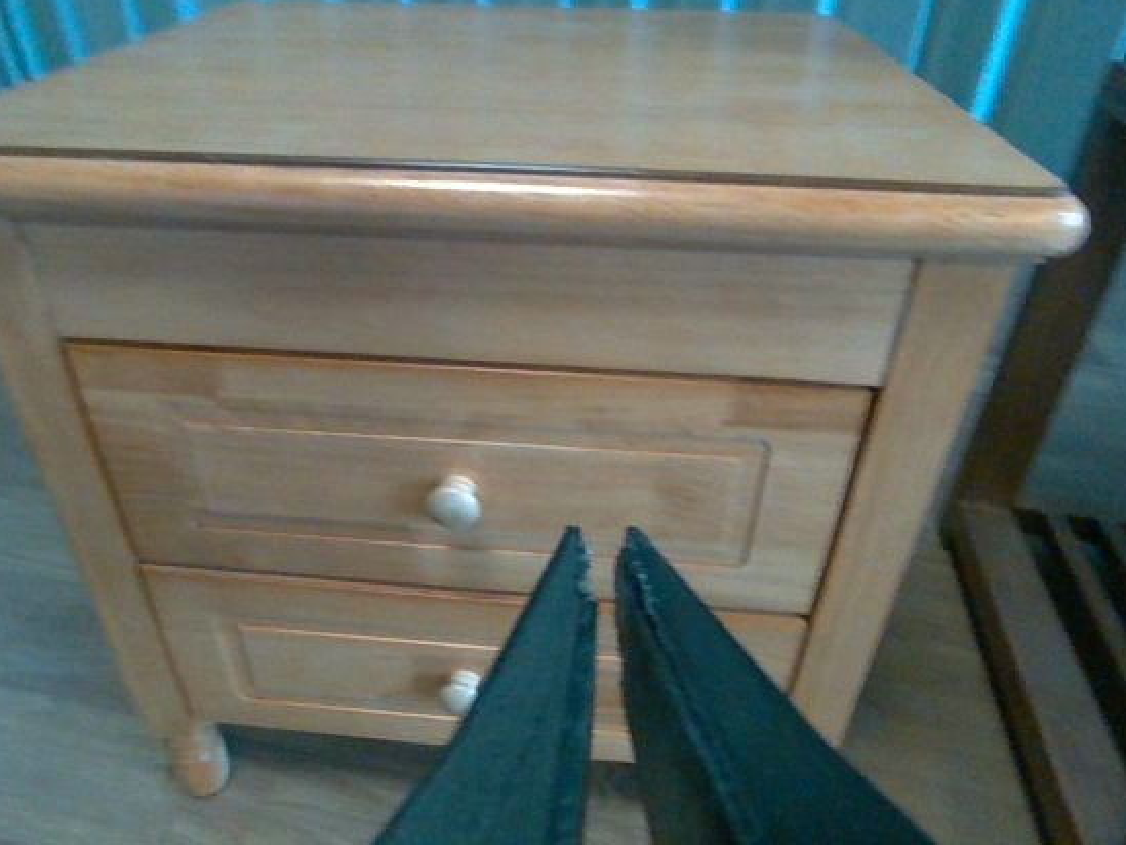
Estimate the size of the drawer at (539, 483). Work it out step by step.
Physical size ≈ 36.2 cm
Edges: (105, 459), (842, 501)
Size in pixels = sqrt((842 - 105)^2 + (501 - 459)^2) = 738 px
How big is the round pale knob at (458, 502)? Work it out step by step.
Physical size ≈ 2.6 cm
Edges: (425, 502), (478, 502)
Size in pixels = 478 - 425 = 53 px
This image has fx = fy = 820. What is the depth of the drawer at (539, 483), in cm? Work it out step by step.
Distance = focal length * physical size / size in pixels = 820 * 36.2 / 738 = 40.2 cm
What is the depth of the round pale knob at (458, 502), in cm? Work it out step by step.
Distance = focal length * physical size / size in pixels = 820 * 2.6 / 53 = 40.2 cm
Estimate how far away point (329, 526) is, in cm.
42.3
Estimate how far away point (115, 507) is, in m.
0.426
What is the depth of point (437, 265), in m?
0.330
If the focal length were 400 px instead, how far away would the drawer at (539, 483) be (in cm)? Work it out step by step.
Distance = focal length * physical size / size in pixels = 400 * 36.2 / 738 = 19.6 cm
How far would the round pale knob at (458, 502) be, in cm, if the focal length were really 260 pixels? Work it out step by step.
Distance = focal length * physical size / size in pixels = 260 * 2.6 / 53 = 12.8 cm
